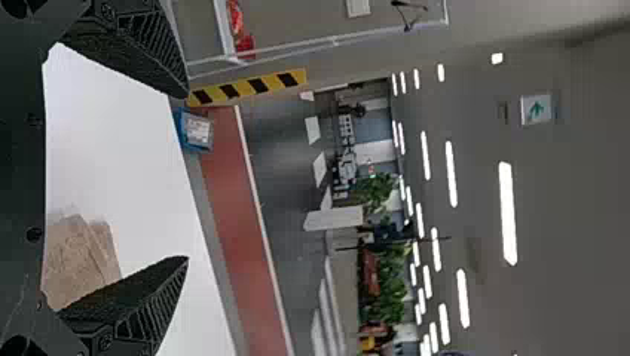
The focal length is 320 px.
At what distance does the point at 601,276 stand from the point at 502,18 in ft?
6.925

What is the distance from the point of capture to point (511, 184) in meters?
3.664

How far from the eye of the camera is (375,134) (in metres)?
12.670

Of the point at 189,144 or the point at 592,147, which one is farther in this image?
the point at 592,147

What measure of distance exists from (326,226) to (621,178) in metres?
3.395

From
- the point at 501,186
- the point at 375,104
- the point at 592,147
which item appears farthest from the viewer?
the point at 375,104

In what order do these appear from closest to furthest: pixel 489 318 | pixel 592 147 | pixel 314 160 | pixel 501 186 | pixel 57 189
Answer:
pixel 57 189
pixel 592 147
pixel 501 186
pixel 489 318
pixel 314 160

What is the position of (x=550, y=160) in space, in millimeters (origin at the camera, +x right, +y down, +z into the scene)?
(2096, -140, 2839)

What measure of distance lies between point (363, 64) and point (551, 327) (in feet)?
11.033

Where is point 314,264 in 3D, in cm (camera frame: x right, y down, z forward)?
(-1.6, 145.4, 529.9)

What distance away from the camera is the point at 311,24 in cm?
184.7

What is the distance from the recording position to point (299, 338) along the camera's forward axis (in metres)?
3.793

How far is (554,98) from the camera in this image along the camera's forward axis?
263.3cm

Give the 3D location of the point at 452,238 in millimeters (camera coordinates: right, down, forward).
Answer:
(2958, 1328, 6915)

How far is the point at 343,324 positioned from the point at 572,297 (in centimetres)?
518.3

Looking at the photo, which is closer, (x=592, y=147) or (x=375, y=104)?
(x=592, y=147)

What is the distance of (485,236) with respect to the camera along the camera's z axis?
16.098 ft

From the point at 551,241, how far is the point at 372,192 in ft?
20.631

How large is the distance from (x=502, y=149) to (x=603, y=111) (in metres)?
1.693

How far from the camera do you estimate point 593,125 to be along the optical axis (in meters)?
2.248

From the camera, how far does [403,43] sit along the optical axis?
179.8 cm

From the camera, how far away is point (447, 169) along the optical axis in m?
6.367

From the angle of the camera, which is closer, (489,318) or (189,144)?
(189,144)
